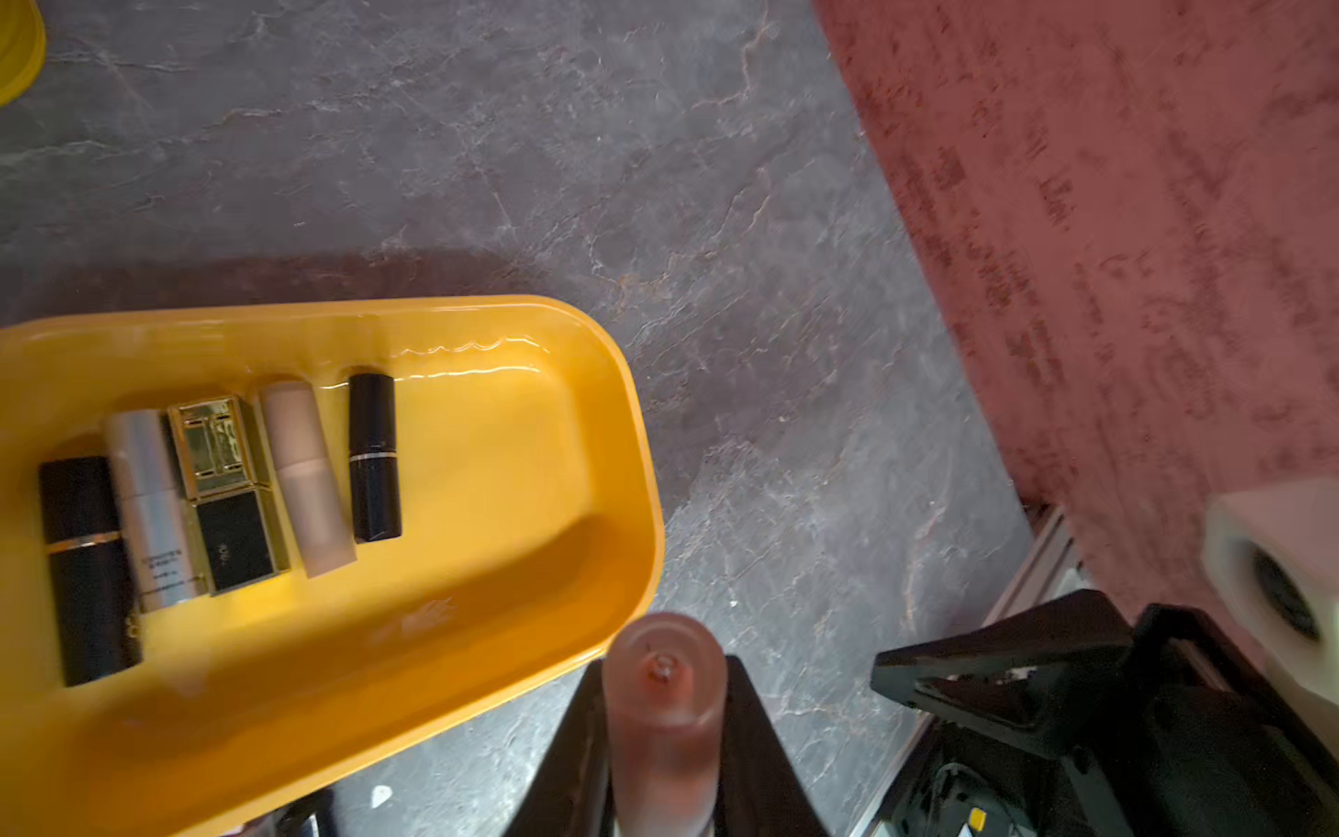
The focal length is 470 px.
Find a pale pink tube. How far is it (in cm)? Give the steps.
Position in the image: (662, 675)
Endpoints: (607, 725), (721, 725)
Apparent size = 721 - 607 = 114 px
True size: about 1.7 cm
Depth = focal length * true size / apparent size = 470 * 1.7 / 114 = 7.0 cm
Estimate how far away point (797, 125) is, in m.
0.458
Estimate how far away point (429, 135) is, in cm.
28.7
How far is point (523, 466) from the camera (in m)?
0.278
